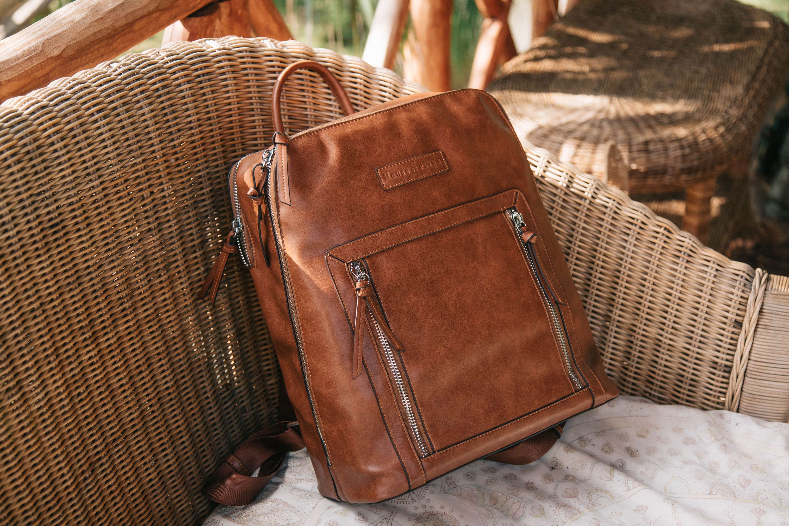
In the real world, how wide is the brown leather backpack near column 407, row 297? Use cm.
That'd be about 31.1 centimeters.

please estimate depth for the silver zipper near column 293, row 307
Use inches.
I'd estimate 25.6 inches.

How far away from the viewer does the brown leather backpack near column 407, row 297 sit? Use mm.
Approximately 653 millimeters.

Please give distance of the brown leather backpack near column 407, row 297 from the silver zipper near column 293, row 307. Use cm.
Just about 9.5 centimeters.

